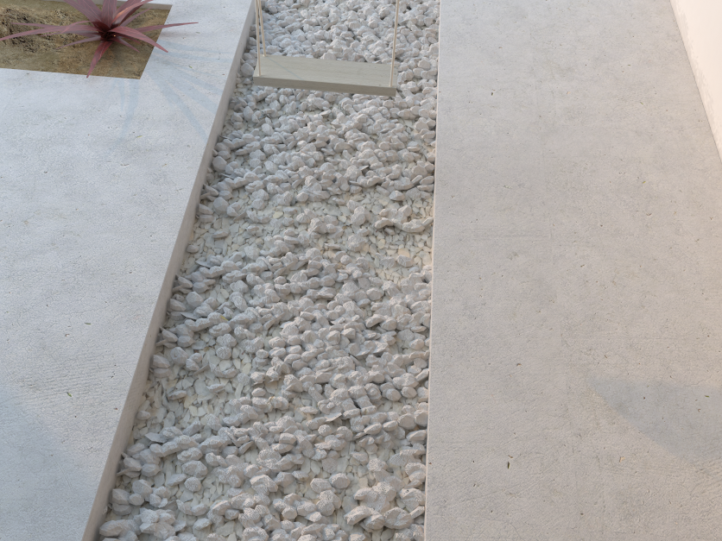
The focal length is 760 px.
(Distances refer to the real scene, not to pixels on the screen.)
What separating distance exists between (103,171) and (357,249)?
92 centimetres

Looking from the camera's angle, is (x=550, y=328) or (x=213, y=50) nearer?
(x=550, y=328)

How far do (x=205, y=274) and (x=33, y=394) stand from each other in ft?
2.16

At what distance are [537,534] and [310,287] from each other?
1.05m

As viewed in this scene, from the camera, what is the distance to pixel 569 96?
3173mm

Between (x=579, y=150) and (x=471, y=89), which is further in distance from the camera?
(x=471, y=89)

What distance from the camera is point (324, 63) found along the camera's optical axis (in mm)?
2572

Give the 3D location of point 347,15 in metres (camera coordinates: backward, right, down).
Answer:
(-3.55, -0.06, -1.14)

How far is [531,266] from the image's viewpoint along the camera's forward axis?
99.6 inches

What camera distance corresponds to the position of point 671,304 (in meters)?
2.44

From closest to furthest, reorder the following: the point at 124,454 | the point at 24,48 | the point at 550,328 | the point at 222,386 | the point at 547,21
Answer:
1. the point at 124,454
2. the point at 222,386
3. the point at 550,328
4. the point at 24,48
5. the point at 547,21

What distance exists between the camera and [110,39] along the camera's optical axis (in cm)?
321

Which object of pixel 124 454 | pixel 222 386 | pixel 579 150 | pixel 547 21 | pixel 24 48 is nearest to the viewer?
pixel 124 454

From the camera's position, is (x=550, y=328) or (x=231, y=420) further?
(x=550, y=328)

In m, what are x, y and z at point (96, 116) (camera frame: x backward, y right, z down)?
(-2.86, -0.97, -0.56)

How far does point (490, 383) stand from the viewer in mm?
2209

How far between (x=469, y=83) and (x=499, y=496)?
184 cm

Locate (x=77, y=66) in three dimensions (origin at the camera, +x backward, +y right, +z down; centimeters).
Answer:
(-311, -113, -81)

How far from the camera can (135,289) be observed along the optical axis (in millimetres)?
2316

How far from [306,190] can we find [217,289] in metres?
0.54

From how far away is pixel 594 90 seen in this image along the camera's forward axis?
3.21 meters

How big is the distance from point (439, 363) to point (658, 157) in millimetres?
1328

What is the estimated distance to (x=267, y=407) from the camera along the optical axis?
85.1 inches
